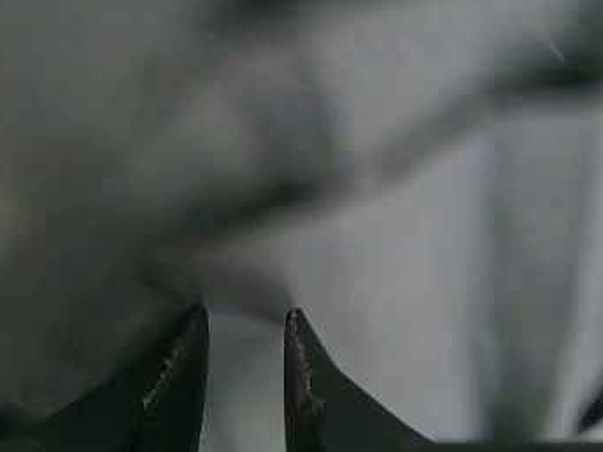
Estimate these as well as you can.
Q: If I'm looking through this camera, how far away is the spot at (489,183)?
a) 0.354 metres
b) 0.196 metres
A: b
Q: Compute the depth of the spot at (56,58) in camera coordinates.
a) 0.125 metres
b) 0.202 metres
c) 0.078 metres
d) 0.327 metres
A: a
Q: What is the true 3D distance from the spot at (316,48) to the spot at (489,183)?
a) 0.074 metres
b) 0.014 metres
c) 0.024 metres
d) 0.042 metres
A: a
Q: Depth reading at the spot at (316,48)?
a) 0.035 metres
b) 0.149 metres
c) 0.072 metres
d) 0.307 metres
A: b
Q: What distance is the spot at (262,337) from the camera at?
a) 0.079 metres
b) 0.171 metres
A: b
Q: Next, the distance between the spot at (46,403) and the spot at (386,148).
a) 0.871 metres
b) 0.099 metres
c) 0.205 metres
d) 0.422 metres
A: b
